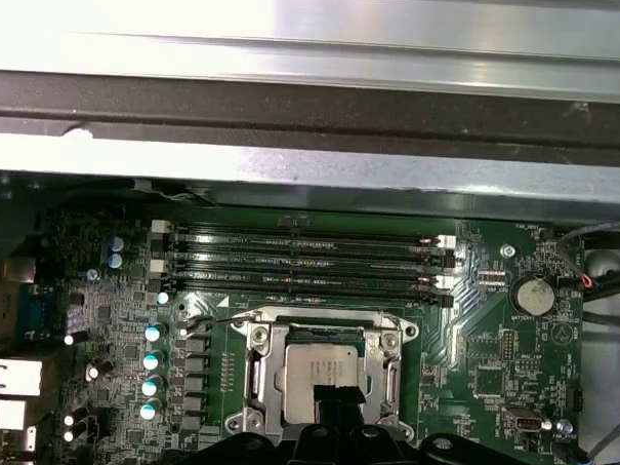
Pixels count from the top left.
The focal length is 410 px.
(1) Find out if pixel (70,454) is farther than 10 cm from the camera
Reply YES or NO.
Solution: YES
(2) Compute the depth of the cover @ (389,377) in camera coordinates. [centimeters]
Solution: 22 cm
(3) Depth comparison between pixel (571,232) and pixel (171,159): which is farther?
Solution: Pixel (571,232)
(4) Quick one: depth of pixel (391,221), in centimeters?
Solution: 22 cm
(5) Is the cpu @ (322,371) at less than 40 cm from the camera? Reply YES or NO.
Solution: YES
